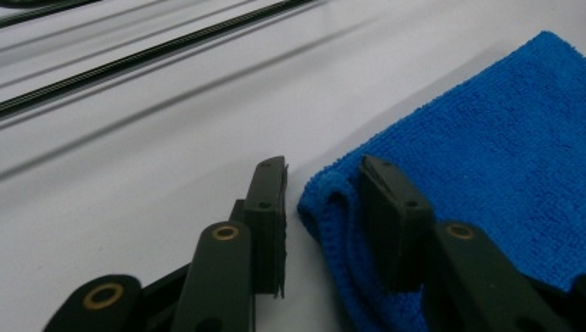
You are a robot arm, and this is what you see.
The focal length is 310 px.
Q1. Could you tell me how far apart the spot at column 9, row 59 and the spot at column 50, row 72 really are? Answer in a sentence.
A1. A straight line from the spot at column 9, row 59 to the spot at column 50, row 72 would be 0.7 in long.

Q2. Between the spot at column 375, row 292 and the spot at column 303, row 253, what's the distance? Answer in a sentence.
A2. The real-world distance between the spot at column 375, row 292 and the spot at column 303, row 253 is approximately 1.2 in.

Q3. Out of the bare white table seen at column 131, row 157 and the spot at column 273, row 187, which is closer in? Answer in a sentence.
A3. In this photo, of the bare white table seen at column 131, row 157 and the spot at column 273, row 187, the one closer to the camera is the spot at column 273, row 187.

